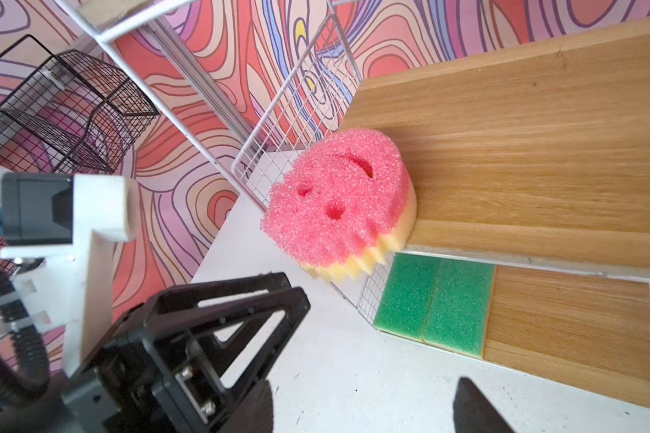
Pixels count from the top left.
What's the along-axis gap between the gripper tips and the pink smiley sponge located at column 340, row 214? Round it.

12 cm.

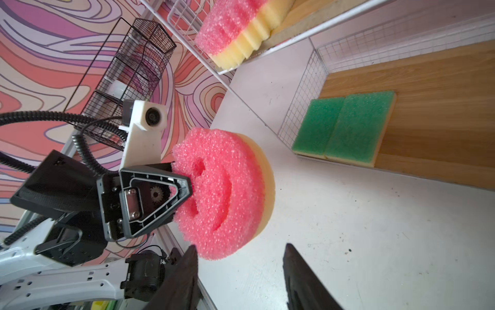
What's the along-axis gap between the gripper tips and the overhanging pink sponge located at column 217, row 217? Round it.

4 cm.

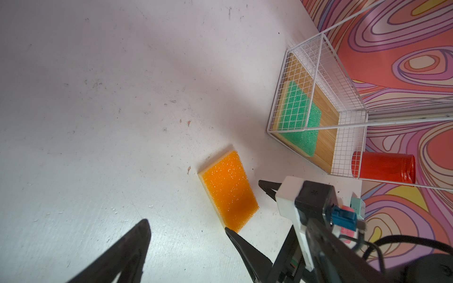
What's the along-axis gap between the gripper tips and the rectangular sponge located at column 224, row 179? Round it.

14 cm.

